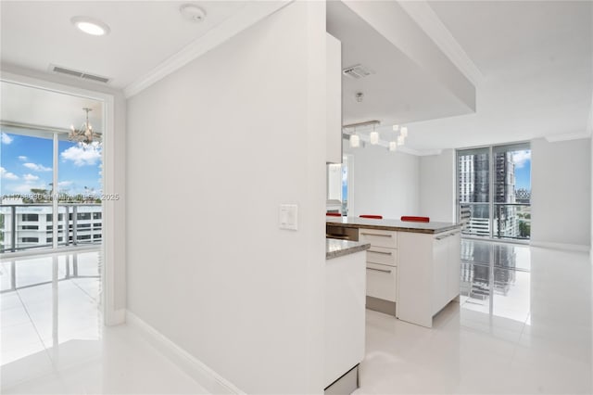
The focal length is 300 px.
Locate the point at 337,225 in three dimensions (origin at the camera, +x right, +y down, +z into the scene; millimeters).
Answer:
(491, 337, 3617)

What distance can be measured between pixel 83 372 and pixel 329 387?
5.86 ft

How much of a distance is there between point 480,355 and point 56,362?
329 centimetres

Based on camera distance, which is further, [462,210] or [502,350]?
[462,210]

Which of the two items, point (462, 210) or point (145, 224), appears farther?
point (462, 210)

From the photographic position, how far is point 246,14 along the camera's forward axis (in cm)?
176

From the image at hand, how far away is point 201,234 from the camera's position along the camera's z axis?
212 cm

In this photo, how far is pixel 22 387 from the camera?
203 centimetres

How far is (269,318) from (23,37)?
8.21 ft

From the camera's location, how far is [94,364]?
7.52ft

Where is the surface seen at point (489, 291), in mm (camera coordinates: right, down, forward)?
(2520, 1227, 3961)

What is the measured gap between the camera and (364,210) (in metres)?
7.32

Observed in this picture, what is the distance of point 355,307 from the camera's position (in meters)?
1.95

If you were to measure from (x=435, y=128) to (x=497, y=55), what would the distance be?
11.9 feet

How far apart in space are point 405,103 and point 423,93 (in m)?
0.39

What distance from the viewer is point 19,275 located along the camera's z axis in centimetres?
473

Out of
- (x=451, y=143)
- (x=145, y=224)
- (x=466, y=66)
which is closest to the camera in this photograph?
(x=145, y=224)

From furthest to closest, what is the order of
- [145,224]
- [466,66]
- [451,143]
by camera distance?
[451,143]
[466,66]
[145,224]

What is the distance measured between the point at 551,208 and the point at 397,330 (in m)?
7.11

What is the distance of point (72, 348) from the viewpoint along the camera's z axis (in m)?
2.53

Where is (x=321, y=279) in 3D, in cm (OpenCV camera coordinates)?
(13, 42, 156)

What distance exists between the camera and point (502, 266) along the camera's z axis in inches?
212
